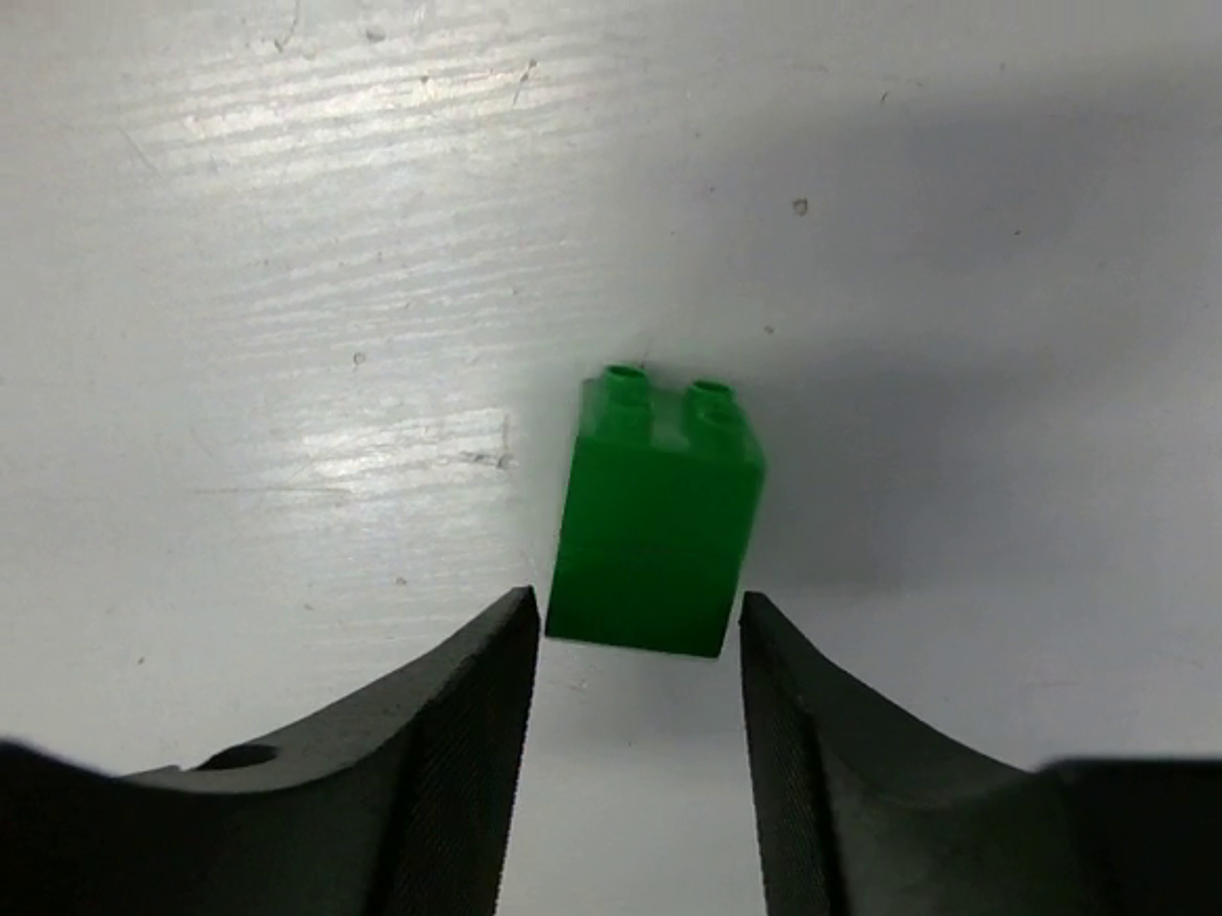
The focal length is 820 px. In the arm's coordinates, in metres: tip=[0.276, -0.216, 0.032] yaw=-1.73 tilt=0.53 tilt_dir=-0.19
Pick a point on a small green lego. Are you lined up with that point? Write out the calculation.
Small green lego: pixel (655, 514)
Spot straight below the gripper: (635, 605)
Gap right in the image ≈ 0.003 m
Gap up in the image ≈ 0.023 m
Image right, in the arm's axes = (cos(yaw), sin(yaw)) = (cos(-1.73), sin(-1.73)) = (-0.159, -0.987)
Image up, in the arm's axes = (-sin(yaw), cos(yaw)) = (0.987, -0.159)
Move = gap right × image right + gap up × image up = 0.003 × (-0.159, -0.987) + 0.023 × (0.987, -0.159) = (0.022, -0.007) m
Target = tip + move = (0.276, -0.216) + (0.022, -0.007) = (0.298, -0.223) m
Length of the move = √(0.022² + (-0.007)²) = 0.023 m
Lined up (within 0.02 m)? 0.023 ≥ 0.02, so no
